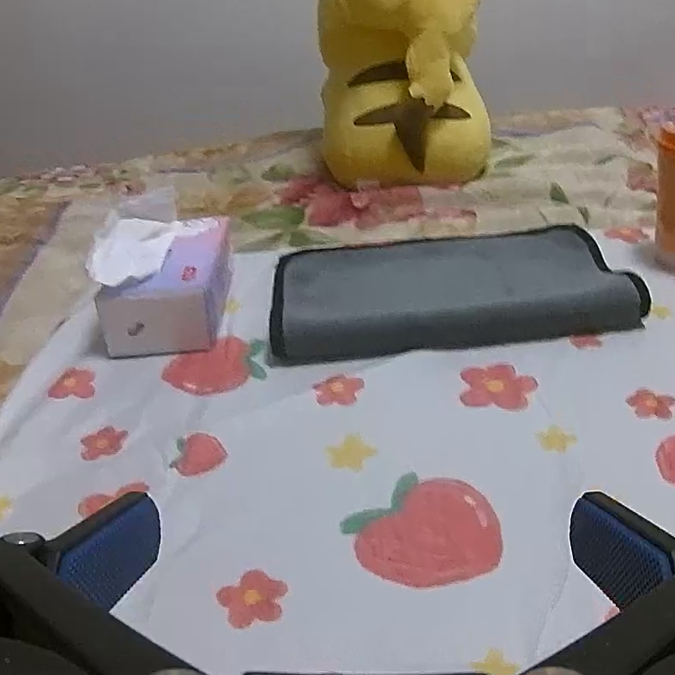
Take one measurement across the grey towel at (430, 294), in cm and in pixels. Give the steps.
Physical size ≈ 29.8 cm
Edge pixels: (270, 310), (638, 275)
Size in pixels = sqrt((638 - 270)^2 + (310 - 275)^2) = 370 px
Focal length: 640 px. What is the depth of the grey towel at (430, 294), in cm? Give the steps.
Depth = focal length * physical size / size in pixels = 640 * 29.8 / 370 = 51.5 cm
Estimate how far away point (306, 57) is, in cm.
163.8
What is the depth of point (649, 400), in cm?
40.1
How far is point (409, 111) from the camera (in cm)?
75.2
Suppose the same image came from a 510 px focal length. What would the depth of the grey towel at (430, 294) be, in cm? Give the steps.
Depth = focal length * physical size / size in pixels = 510 * 29.8 / 370 = 41.1 cm
